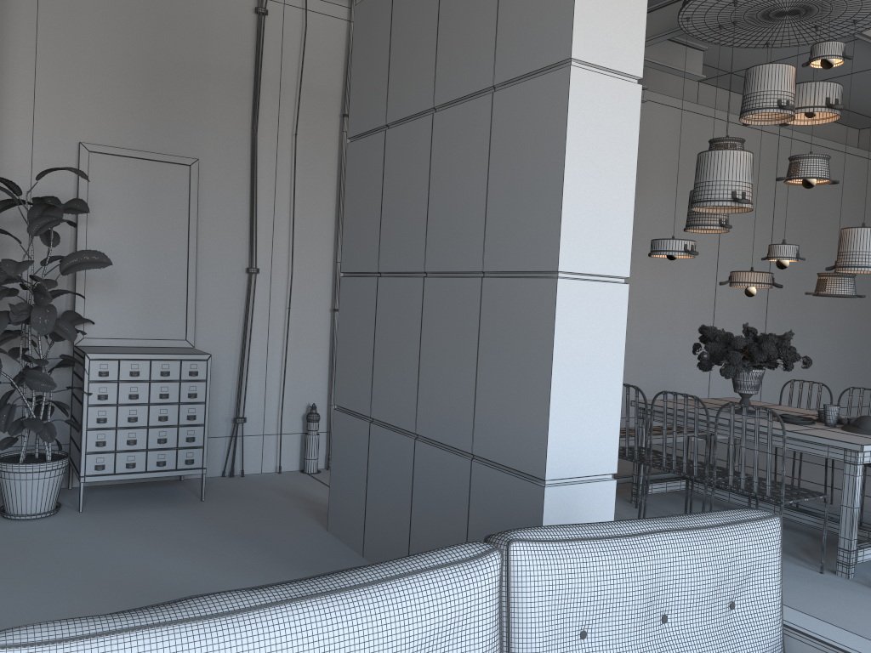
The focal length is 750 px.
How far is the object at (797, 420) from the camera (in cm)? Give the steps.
Opposite edges: (780, 417), (815, 421)
True span ≈ 23.9 cm
Apparent span = √((815 − 780)² + (421 − 417)²) = 35 px
Distance = focal length × true span ÷ apparent span = 750 × 23.9 ÷ 35 = 512.1 cm
